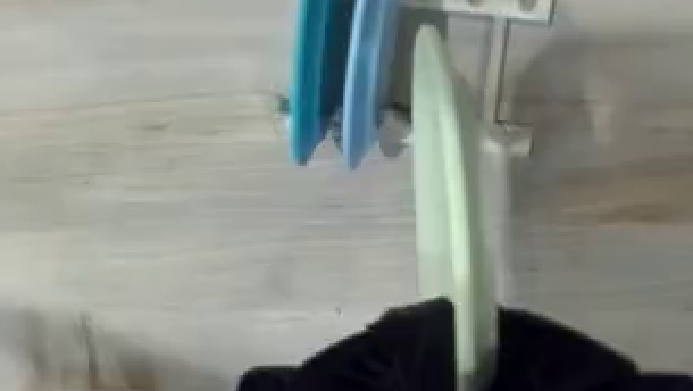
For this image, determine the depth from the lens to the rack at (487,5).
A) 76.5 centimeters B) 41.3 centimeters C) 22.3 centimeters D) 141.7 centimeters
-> B
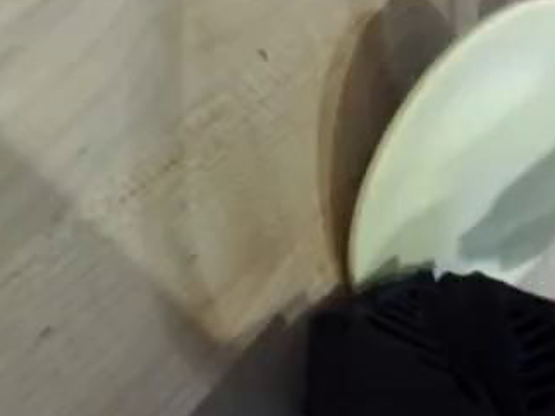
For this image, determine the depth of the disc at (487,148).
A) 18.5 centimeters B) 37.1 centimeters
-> A
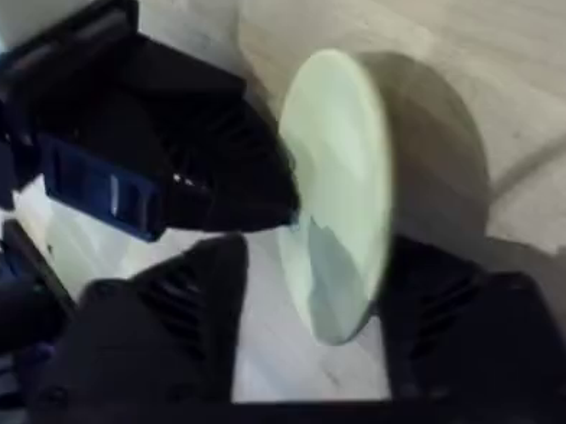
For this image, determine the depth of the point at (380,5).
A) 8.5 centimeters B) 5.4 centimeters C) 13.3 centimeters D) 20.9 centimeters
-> D
